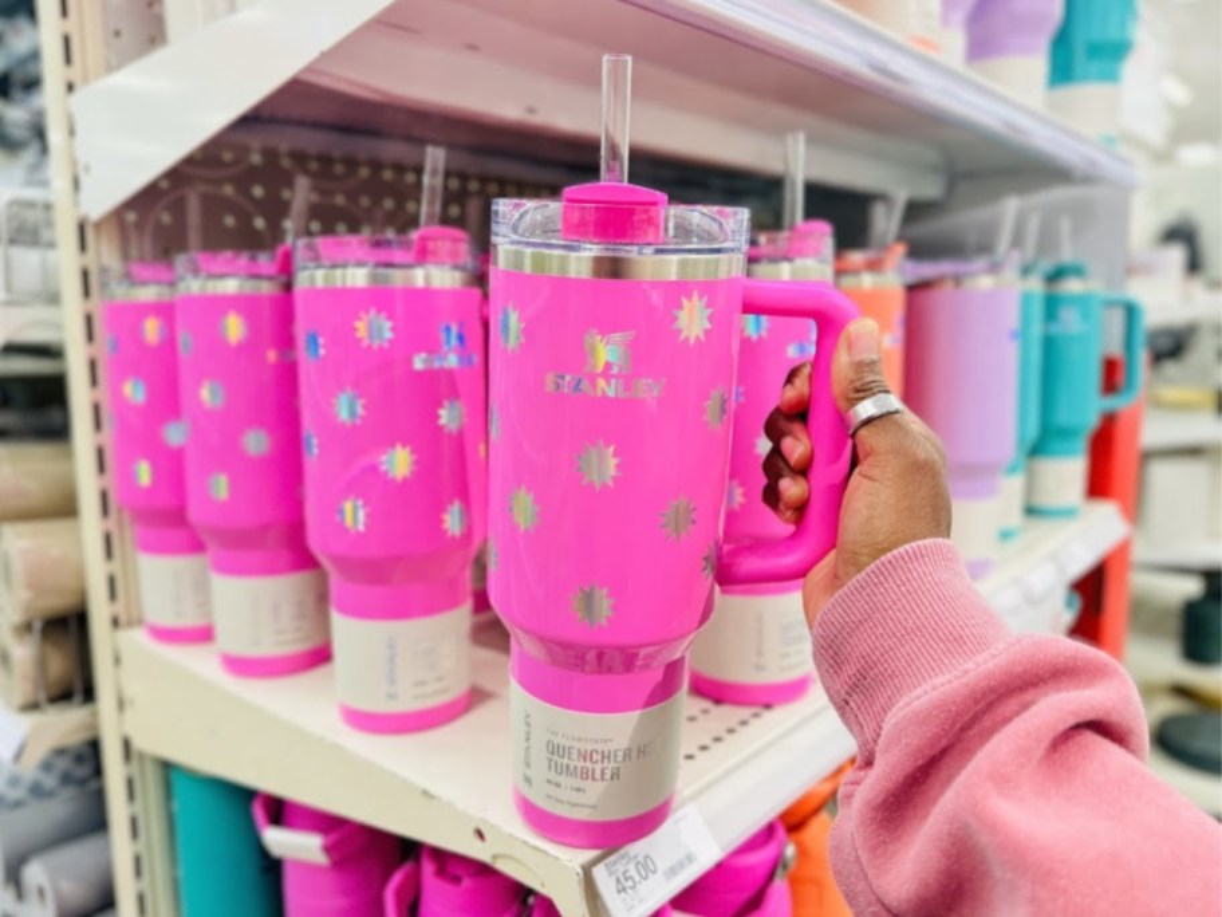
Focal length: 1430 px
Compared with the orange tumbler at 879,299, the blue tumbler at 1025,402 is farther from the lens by 27.4 cm.
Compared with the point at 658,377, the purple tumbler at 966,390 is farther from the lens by 46.5 cm.
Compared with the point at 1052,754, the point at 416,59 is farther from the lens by 26.5 cm.
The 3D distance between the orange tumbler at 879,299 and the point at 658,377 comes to 36.8 cm.
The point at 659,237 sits 70.8 cm from the camera.
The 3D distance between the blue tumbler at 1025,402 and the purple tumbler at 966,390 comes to 15.3 cm.
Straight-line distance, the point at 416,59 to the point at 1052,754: 57.8 cm.
